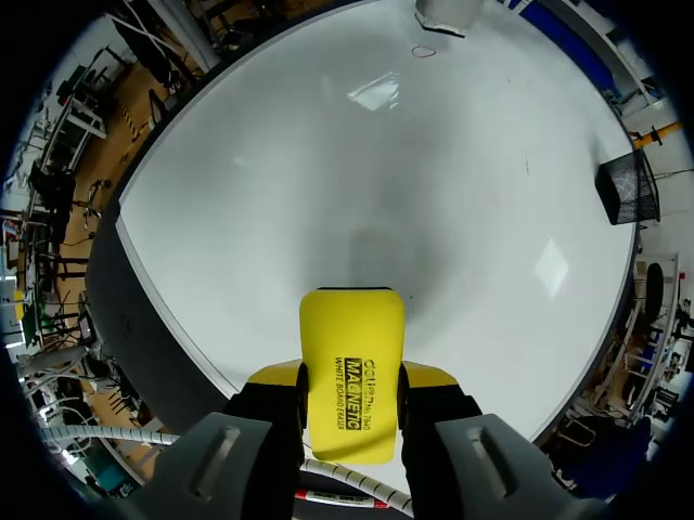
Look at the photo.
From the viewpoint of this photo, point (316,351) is 98 mm away.
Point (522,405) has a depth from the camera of 157 mm.
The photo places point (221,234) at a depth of 159 mm.
